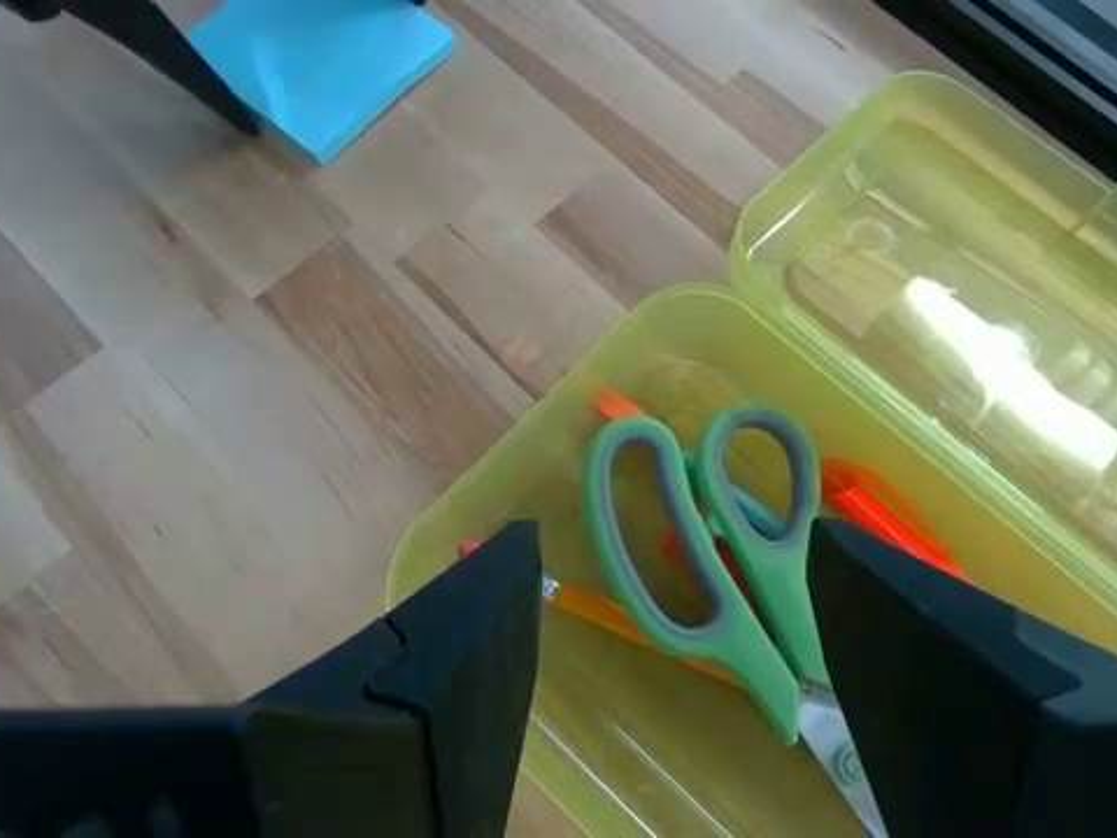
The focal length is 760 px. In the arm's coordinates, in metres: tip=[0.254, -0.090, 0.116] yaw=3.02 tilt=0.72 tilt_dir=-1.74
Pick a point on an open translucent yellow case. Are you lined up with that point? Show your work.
Open translucent yellow case: at (1020, 350)
Spot straight below the gripper: (640, 621)
Offset right in the picture ~ 0.143 m
Offset up in the picture ~ 0.099 m
Picture right, in the arm's axes = (cos(yaw), sin(yaw)) = (cos(3.02), sin(3.02)) = (-0.993, 0.121)
Picture up, in the arm's axes = (-sin(yaw), cos(yaw)) = (-0.121, -0.993)
Move = offset right * picture right + offset up * picture up = 0.143 * (-0.993, 0.121) + 0.099 * (-0.121, -0.993) = (-0.154, -0.081) m
Target = tip + move = (0.254, -0.090) + (-0.154, -0.081) = (0.100, -0.171) m
Distance to move = sqrt((-0.154)**2 + (-0.081)**2) = 0.174 m
Lined up (within 0.02 m)? 0.174 >= 0.02, so no
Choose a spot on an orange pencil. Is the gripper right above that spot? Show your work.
Orange pencil: at (601, 611)
Spot straight below the gripper: (640, 621)
Offset right in the picture ~ -0.011 m
Offset up in the picture ~ 0.005 m
Picture right, in the arm's axes = (cos(yaw), sin(yaw)) = (cos(3.02), sin(3.02)) = (-0.993, 0.121)
Picture up, in the arm's axes = (-sin(yaw), cos(yaw)) = (-0.121, -0.993)
Move = offset right * picture right + offset up * picture up = -0.011 * (-0.993, 0.121) + 0.005 * (-0.121, -0.993) = (0.010, -0.006) m
Target = tip + move = (0.254, -0.090) + (0.010, -0.006) = (0.264, -0.096) m
Distance to move = sqrt(0.010**2 + (-0.006)**2) = 0.012 m
Lined up (within 0.02 m)? 0.012 < 0.02, so yes
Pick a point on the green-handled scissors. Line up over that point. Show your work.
Green-handled scissors: at (706, 548)
Spot straight below the gripper: (640, 621)
Offset right in the picture ~ 0.019 m
Offset up in the picture ~ 0.019 m
Picture right, in the arm's axes = (cos(yaw), sin(yaw)) = (cos(3.02), sin(3.02)) = (-0.993, 0.121)
Picture up, in the arm's axes = (-sin(yaw), cos(yaw)) = (-0.121, -0.993)
Move = offset right * picture right + offset up * picture up = 0.019 * (-0.993, 0.121) + 0.019 * (-0.121, -0.993) = (-0.021, -0.017) m
Target = tip + move = (0.254, -0.090) + (-0.021, -0.017) = (0.233, -0.107) m
Distance to move = sqrt((-0.021)**2 + (-0.017)**2) = 0.027 m
Lined up to begin with (within 0.02 m)? 0.027 >= 0.02, so no
